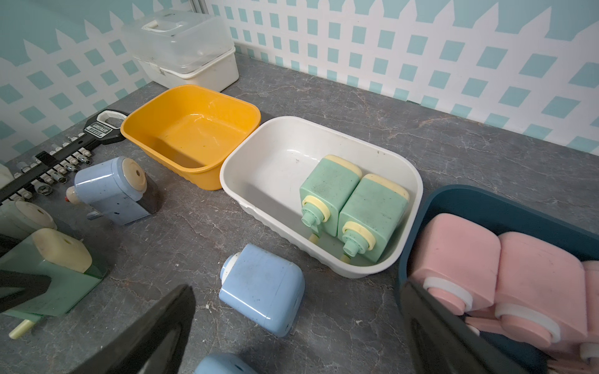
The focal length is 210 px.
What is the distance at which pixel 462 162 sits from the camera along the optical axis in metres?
0.345

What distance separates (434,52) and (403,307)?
46.7cm

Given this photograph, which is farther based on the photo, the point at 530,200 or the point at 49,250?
the point at 530,200

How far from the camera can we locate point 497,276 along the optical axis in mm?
178

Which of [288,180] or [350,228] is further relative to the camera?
[288,180]

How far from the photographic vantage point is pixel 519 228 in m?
0.232

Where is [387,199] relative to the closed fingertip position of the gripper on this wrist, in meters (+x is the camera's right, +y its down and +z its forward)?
(0.097, -0.032, 0.125)

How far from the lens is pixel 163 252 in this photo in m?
0.299

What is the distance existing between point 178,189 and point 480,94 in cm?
57.7

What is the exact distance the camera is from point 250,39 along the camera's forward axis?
2.131 ft

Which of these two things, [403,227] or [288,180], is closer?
[403,227]

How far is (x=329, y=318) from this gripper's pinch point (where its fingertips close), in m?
0.172

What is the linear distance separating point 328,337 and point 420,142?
33.0 centimetres

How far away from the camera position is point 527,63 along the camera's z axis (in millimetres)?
334

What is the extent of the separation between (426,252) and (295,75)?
50.4 cm

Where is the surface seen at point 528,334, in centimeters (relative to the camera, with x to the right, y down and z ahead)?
(18.0, 11.0, 16.1)

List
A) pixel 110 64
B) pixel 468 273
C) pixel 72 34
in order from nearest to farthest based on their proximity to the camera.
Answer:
1. pixel 468 273
2. pixel 72 34
3. pixel 110 64

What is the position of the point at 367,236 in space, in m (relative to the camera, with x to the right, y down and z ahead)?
(0.073, 0.052, 0.209)

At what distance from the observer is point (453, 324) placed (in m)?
0.066

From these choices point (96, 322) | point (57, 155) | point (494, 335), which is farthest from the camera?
point (57, 155)

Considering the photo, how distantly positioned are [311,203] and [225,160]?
146 mm

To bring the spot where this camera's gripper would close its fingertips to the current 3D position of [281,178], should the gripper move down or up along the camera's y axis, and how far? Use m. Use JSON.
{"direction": "up", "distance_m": 0.055}

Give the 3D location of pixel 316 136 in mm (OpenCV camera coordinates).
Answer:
(35, -68, 347)

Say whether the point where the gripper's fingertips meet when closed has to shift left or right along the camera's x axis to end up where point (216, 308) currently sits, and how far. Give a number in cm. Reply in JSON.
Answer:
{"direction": "left", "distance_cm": 9.5}

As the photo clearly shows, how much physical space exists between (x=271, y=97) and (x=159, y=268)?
39.7 centimetres

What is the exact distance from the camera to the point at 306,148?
37.5 centimetres

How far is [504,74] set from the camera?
0.358m
